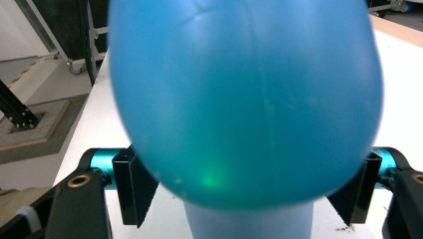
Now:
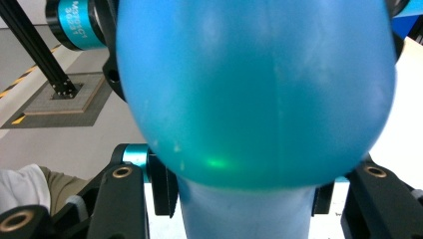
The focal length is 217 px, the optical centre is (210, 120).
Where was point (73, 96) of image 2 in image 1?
[34, 126]
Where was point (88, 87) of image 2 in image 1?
[50, 114]
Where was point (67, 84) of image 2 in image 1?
[26, 114]
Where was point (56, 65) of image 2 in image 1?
[12, 96]
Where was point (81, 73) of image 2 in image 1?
[43, 102]
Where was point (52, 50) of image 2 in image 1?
[10, 85]
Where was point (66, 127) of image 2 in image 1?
[28, 159]
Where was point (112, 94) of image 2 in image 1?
[77, 117]
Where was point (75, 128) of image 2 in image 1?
[38, 158]
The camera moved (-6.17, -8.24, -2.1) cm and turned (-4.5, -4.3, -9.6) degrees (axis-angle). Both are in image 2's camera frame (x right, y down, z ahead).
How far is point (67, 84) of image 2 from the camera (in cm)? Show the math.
Match in image 1: (26, 114)
Lens distortion: small
Without the rotation = (26, 114) rotated by (4.5, 4.3, 9.6) degrees = (55, 70)
Disparity in y = 70 − 84 = -14 px
Pixels from centre = 70 − 120 = -50 px
Depth = (focal length × move down − pixels from centre × move ahead) ÷ disparity = (217 × (-8.24) − (-50) × (-2.1)) ÷ (-14) = (-1788.08 − 105) ÷ (-14) = -1893.08 ÷ (-14) = 135.2 cm
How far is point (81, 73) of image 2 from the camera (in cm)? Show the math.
Match in image 1: (43, 102)
Lens distortion: small
Without the rotation = (43, 102) rotated by (4.5, 4.3, 9.6) degrees = (72, 61)
Disparity in y = 61 − 73 = -12 px
Pixels from centre = 61 − 120 = -59 px
Depth = (focal length × move down − pixels from centre × move ahead) ÷ disparity = (217 × (-8.24) − (-59) × (-2.1)) ÷ (-12) = (-1788.08 − 123.9) ÷ (-12) = -1911.98 ÷ (-12) = 159.3 cm
